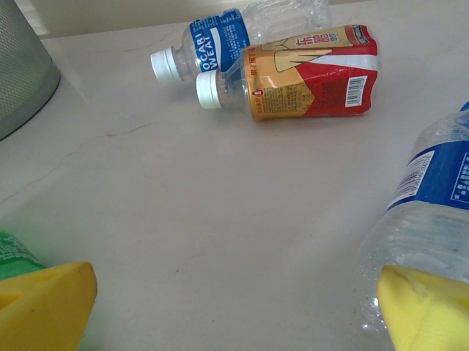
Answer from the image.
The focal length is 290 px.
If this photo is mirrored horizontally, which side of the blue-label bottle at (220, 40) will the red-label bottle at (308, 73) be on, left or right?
left

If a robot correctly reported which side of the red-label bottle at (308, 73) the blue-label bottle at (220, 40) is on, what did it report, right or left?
left

